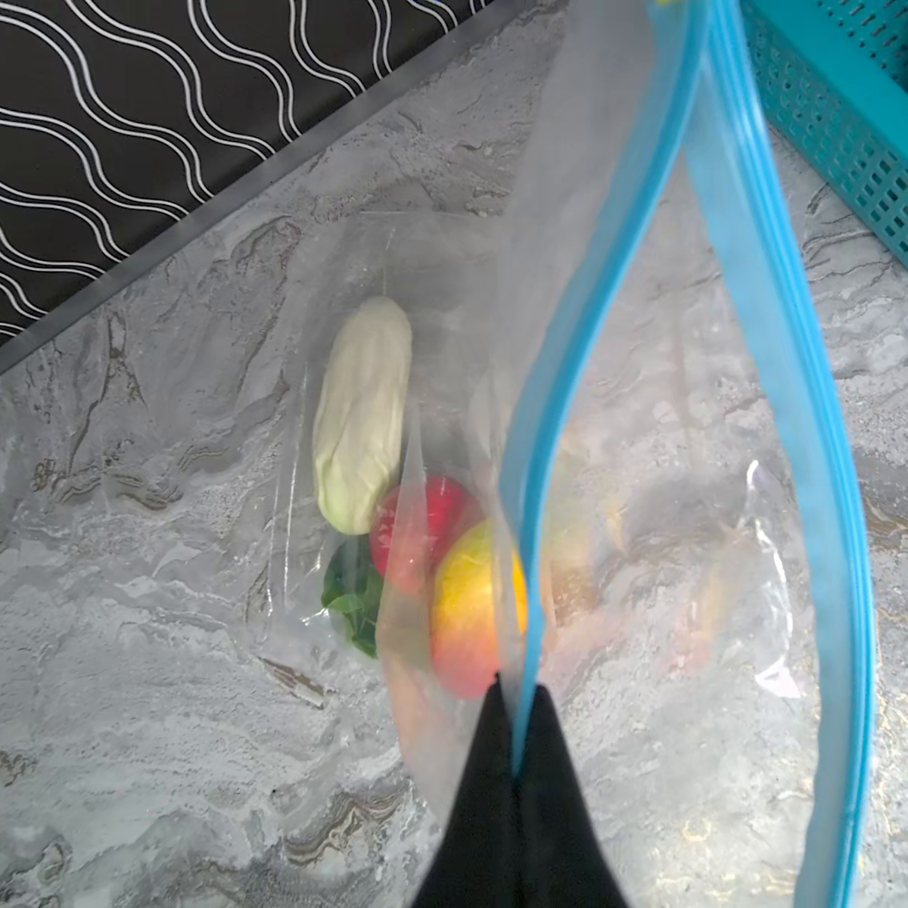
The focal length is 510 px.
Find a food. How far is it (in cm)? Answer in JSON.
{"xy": [368, 370], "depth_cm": 29.3}
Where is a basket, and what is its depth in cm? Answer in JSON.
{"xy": [837, 51], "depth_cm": 20.1}
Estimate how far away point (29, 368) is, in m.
0.377
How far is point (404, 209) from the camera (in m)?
0.341
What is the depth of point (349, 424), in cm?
28.4
